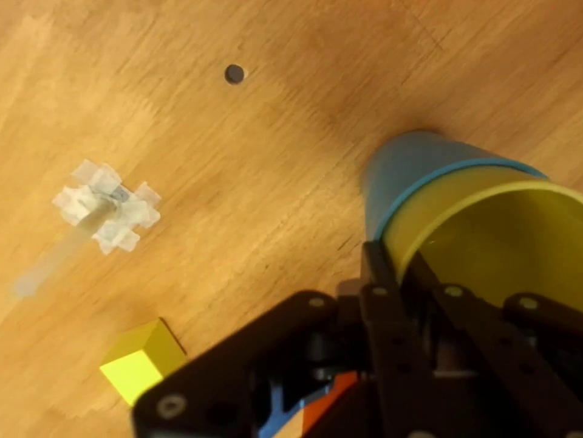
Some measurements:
- How far away does the yellow cup located at <515, 240> sit from the point where this was shot?
- about 19.4 centimeters
- From the point at <197, 176>, how far is the blue cup located at <417, 159>?
- about 11.9 centimeters
- I'd like to know the distance between the point at <470, 393> and the yellow cup located at <515, 240>.
- about 12.5 centimeters
- how far past the blue cup located at <417, 159> is the point at <197, 176>, depth-wise
- about 6.1 centimeters
- Checking: how far is the point at <470, 393> from my camera right now?
- about 8.9 centimeters
- What's the z-distance of the point at <219, 89> from the camera?
- about 22.3 centimeters
- Please estimate how far the point at <249, 278> lies from the point at <570, 280>.
- about 16.7 centimeters
- How far off is the point at <570, 280> from whoever took this picture?
- about 16.4 centimeters
